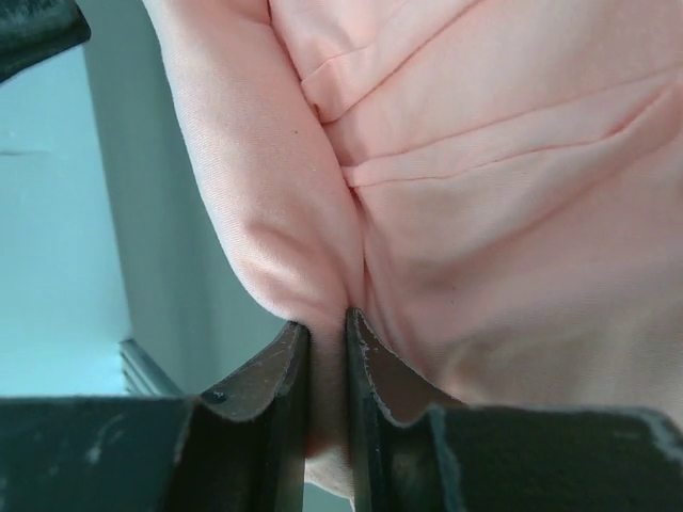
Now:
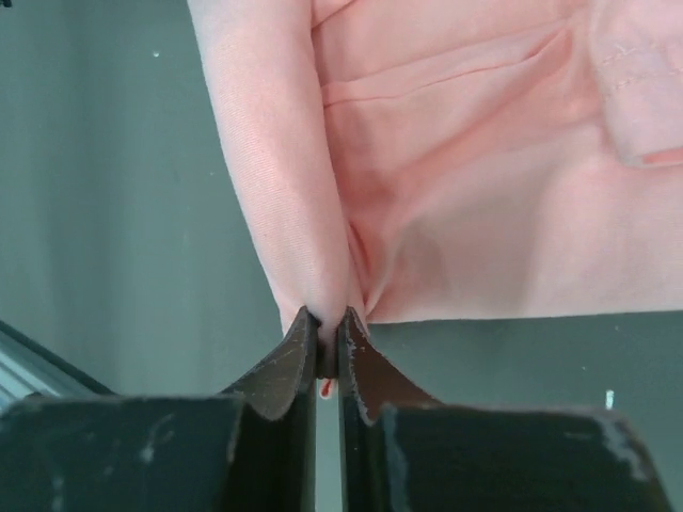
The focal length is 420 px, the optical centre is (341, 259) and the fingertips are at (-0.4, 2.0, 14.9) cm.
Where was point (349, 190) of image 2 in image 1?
[395, 280]
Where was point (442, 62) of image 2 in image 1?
[501, 134]
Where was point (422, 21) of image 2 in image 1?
[475, 83]
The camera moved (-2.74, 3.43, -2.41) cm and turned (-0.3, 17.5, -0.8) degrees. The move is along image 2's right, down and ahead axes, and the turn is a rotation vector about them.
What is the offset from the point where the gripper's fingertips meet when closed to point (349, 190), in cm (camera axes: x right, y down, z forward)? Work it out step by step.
In image 1: (395, 280)
Lens distortion: small
Without the rotation = (395, 280) rotated by (0.3, -17.5, 0.8) degrees = (265, 278)
Shift in y = 278 - 190 = 88 px
Pixels from centre = 278 - 259 = 19 px
Depth = (focal length * move down - pixels from centre * move ahead) / shift = (420 * 3.43 - 19 * (-2.41)) / 88 = (1440.6 - (-45.79)) / 88 = 1486.39 / 88 = 16.9 cm
Right of the camera = (x - centre x) * depth / focal length = (349 - 341) * 16.9 / 420 = 0.3 cm
Down from the camera = (y - centre y) * depth / focal length = (190 - 259) * 16.9 / 420 = -2.8 cm
From the fingertips = (right, down, depth) - fingertips = (0.3, -2.8, 16.9) - (-0.4, 2.0, 14.9) = (0.7, -4.8, 2.0) cm
Between the fingers? no
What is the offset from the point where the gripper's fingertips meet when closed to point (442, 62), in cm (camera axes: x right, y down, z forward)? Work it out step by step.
In image 1: (501, 134)
Lens distortion: small
Without the rotation = (501, 134) rotated by (0.3, -17.5, 0.8) degrees = (367, 141)
Shift in y = 141 - 62 = 79 px
Pixels from centre = 141 - 259 = -118 px
Depth = (focal length * move down - pixels from centre * move ahead) / shift = (420 * 3.43 - (-118) * (-2.41)) / 79 = (1440.6 - 284.38) / 79 = 1156.22 / 79 = 14.6 cm
Right of the camera = (x - centre x) * depth / focal length = (442 - 341) * 14.6 / 420 = 3.5 cm
Down from the camera = (y - centre y) * depth / focal length = (62 - 259) * 14.6 / 420 = -6.8 cm
From the fingertips = (right, down, depth) - fingertips = (3.5, -6.8, 14.6) - (-0.4, 2.0, 14.9) = (3.9, -8.8, -0.3) cm
Between the fingers? no
